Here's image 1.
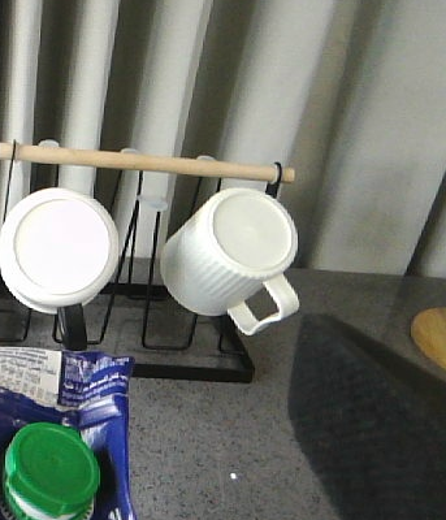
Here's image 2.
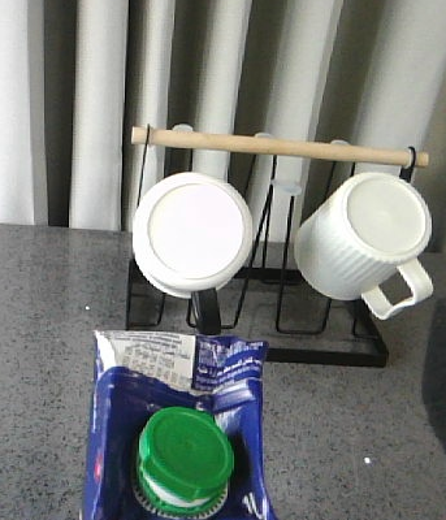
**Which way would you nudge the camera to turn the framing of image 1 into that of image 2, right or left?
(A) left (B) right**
(A) left

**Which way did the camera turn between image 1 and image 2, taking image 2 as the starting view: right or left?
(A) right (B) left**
(A) right

